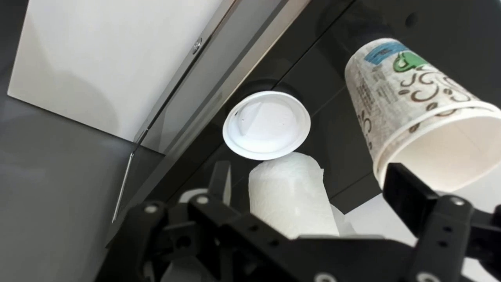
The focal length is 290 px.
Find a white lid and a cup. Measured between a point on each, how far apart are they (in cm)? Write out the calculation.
White lid: pixel (267, 125), depth ≈ 32.0 cm
Cup: pixel (414, 93), depth ≈ 19.5 cm
Gap in the image plane ≈ 9.4 cm
Depth gap = 32.0 - 19.5 = 12.5 cm
Total distance = sqrt(gap in the image plane^2 + depth gap^2) = sqrt(9.4^2 + 12.5^2) = 15.6 cm
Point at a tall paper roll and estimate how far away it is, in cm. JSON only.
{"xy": [292, 192], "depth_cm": 32.4}
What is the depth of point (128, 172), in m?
0.606
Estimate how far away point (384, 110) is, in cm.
20.5
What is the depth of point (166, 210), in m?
0.109
